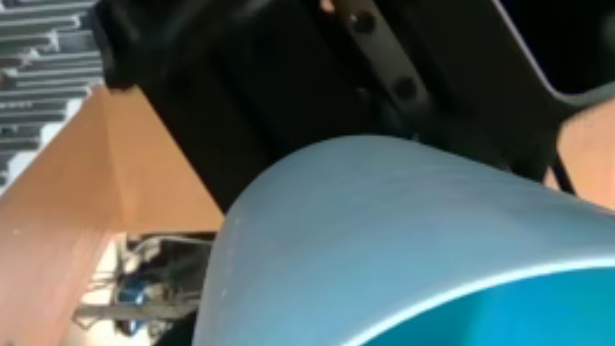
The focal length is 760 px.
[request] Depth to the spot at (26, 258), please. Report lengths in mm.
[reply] 646 mm
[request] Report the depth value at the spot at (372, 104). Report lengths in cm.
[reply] 19.9 cm
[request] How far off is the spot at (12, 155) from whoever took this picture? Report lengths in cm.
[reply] 45.5 cm
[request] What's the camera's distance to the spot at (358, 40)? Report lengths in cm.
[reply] 19.2 cm
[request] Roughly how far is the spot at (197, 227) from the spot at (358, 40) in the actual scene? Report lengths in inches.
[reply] 31.5 in
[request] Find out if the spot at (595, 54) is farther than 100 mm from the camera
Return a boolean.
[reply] true
